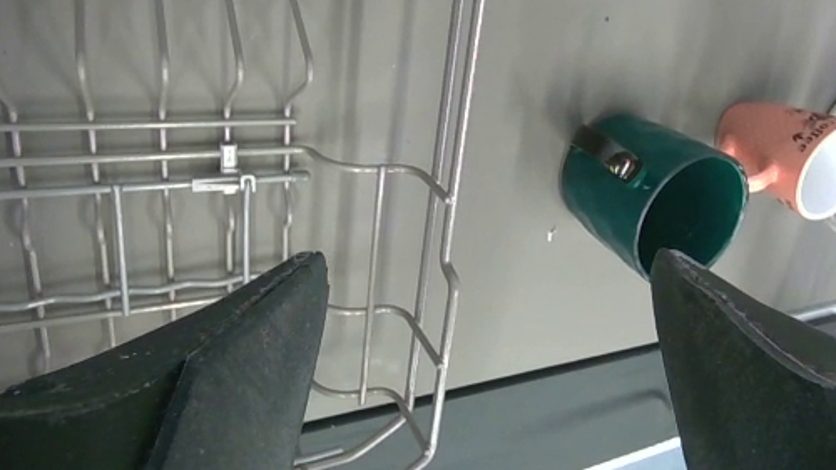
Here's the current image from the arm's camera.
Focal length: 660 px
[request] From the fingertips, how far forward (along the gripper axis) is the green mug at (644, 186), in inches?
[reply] 6.1 in
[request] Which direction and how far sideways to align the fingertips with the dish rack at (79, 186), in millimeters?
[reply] left by 189 mm
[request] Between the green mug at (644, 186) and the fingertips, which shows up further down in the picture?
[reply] the fingertips
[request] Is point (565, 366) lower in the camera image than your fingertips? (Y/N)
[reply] Y
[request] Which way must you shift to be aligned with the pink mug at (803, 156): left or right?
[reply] right
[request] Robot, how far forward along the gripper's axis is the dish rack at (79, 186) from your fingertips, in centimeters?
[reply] 10.8 cm
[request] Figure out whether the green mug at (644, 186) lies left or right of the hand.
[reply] right
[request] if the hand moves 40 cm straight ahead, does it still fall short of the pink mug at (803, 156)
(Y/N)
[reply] N
